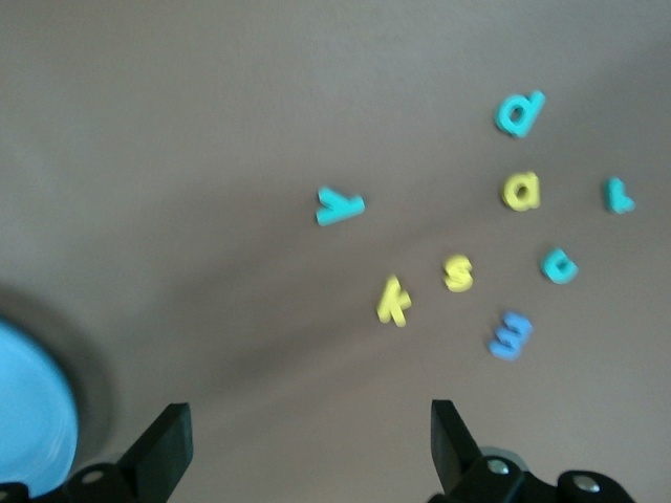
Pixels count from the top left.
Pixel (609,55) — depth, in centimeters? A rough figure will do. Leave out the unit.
28
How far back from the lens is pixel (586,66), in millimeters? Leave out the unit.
282
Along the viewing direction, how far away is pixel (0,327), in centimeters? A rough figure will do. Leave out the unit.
29
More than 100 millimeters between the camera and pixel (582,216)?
yes
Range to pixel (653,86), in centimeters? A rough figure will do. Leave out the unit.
29
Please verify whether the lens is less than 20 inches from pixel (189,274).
yes
